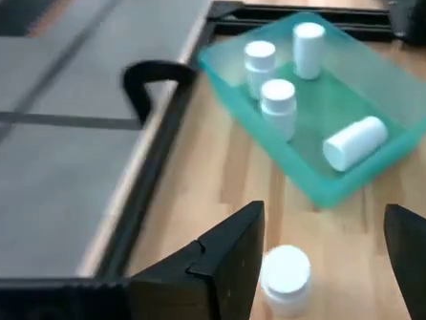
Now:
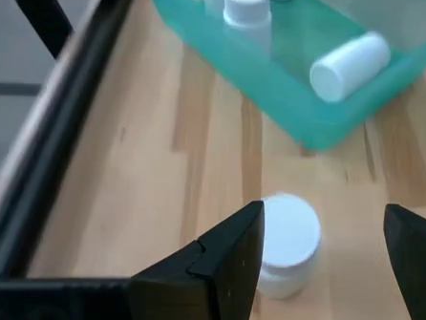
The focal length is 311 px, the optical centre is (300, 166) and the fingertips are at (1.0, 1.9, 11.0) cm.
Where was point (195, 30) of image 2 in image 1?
[240, 112]
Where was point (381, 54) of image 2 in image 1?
[379, 134]
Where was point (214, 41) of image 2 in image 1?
[252, 120]
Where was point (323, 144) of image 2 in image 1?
[329, 203]
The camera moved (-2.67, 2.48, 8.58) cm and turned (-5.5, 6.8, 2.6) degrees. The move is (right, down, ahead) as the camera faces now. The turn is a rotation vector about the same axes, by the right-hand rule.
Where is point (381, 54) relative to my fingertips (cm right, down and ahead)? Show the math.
Match in image 1: (379, 134)
Lens distortion: small
Corrected for the turn = (379, 134) rotated by (5.5, -6.8, -2.6) degrees = (339, 102)
Parallax in y = 102 - 54 = 48 px
Pixels from centre = 102 - 166 = -64 px
Depth = (focal length * move down - pixels from centre * move ahead) / parallax = (311 * 2.48 - (-64) * 8.58) / 48 = (771.28 - (-549.12)) / 48 = 1320.4 / 48 = 27.5 cm
Right of the camera = (x - centre x) * depth / focal length = (381 - 300) * 27.5 / 311 = 7.2 cm
Down from the camera = (y - centre y) * depth / focal length = (54 - 166) * 27.5 / 311 = -9.9 cm
Offset = (right, down, depth) - fingertips = (7.2, -9.9, 27.5) - (1.0, 1.9, 11.0) = (6.2, -11.8, 16.5) cm
If I closed now, would that point be between the fingertips? no
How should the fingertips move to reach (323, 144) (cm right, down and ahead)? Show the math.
Match in image 1: (329, 203)
Lens distortion: small
Corrected for the turn = (329, 203) rotated by (5.5, -6.8, -2.6) degrees = (293, 172)
Parallax in x = 293 - 323 = -30 px
Pixels from centre = 293 - 300 = -7 px
Depth = (focal length * move right - pixels from centre * move ahead) / parallax = (311 * (-2.67) - (-7) * 8.58) / (-30) = (-830.37 - (-60.06)) / (-30) = -770.31 / (-30) = 25.7 cm
Right of the camera = (x - centre x) * depth / focal length = (323 - 300) * 25.7 / 311 = 1.9 cm
Down from the camera = (y - centre y) * depth / focal length = (144 - 166) * 25.7 / 311 = -1.8 cm
Offset = (right, down, depth) - fingertips = (1.9, -1.8, 25.7) - (1.0, 1.9, 11.0) = (0.9, -3.7, 14.7) cm
If I closed now, would that point be between the fingertips? no
